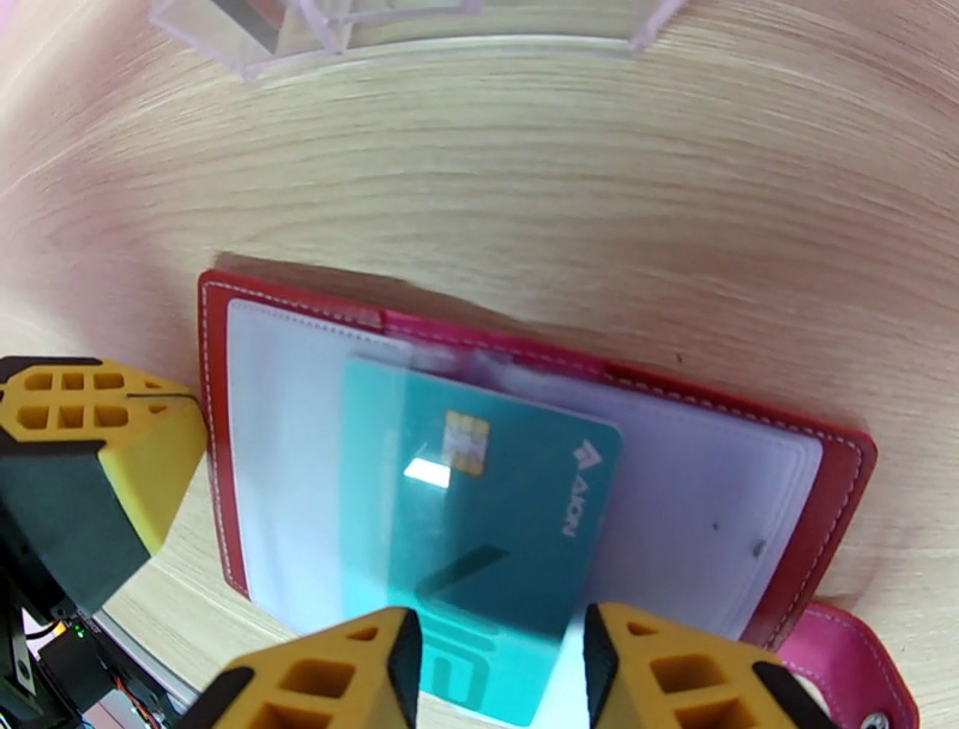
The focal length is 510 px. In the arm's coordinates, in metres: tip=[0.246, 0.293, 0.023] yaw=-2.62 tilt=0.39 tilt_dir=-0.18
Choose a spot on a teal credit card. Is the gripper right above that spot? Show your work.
Teal credit card: pixel (474, 492)
Spot straight below the gripper: (513, 612)
Gap right in the picture ~ -0.008 m
Gap up in the picture ~ 0.026 m
Picture right, in the arm's axes = (cos(yaw), sin(yaw)) = (cos(-2.62), sin(-2.62)) = (-0.867, -0.498)
Picture up, in the arm's axes = (-sin(yaw), cos(yaw)) = (0.498, -0.867)
Move = gap right * picture right + gap up * picture up = -0.008 * (-0.867, -0.498) + 0.026 * (0.498, -0.867) = (0.020, -0.019) m
Target = tip + move = (0.246, 0.293) + (0.020, -0.019) = (0.266, 0.274) m
Length of the move = sqrt(0.020**2 + (-0.019)**2) = 0.028 m
Lined up (within 0.02 m)? 0.028 >= 0.02, so no
